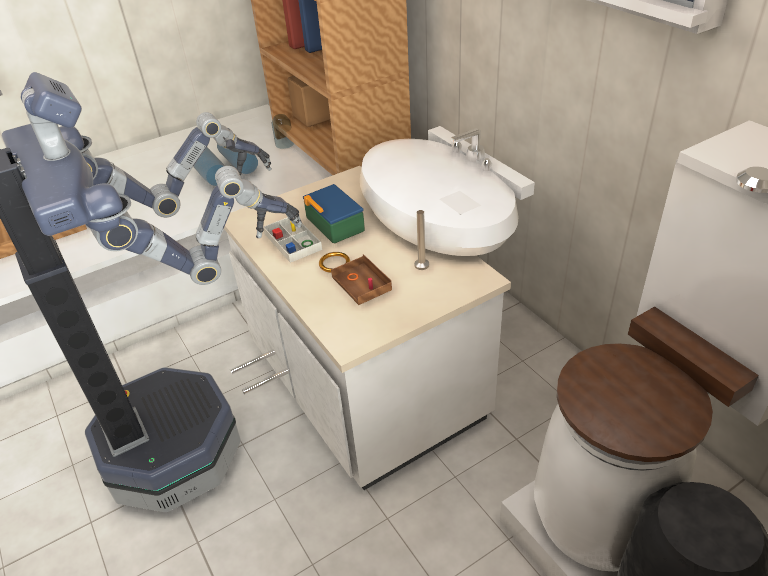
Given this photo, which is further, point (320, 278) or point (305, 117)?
point (305, 117)

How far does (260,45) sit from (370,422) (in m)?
2.048

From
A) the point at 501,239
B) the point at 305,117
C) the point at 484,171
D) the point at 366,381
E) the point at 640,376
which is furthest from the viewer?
the point at 305,117

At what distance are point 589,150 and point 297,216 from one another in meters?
1.140

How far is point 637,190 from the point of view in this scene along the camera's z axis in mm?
2279

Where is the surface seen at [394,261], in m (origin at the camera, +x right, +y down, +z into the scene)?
(0.037, -0.093, 2.302)

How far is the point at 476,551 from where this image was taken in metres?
2.225

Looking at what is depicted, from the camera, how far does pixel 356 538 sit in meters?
2.286

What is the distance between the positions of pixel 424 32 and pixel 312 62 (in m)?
0.537

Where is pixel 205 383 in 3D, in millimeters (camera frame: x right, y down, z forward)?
(-692, 370, 2548)

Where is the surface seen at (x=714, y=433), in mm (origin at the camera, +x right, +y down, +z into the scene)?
(1214, 534, 2415)

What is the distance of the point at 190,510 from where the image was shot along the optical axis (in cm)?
240.8

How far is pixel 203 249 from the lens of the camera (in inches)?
74.89

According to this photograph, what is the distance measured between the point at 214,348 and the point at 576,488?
1822 mm

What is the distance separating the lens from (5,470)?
2.593 metres

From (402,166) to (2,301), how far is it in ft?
5.594

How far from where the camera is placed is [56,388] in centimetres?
291.6

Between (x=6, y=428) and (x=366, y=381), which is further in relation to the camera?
(x=6, y=428)

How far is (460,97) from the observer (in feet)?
9.662

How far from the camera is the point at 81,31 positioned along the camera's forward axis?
3.251 m

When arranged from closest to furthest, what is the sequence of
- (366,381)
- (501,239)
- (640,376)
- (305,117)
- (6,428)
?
(640,376)
(366,381)
(501,239)
(6,428)
(305,117)

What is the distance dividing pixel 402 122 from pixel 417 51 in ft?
1.133

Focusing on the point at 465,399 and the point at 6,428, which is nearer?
the point at 465,399
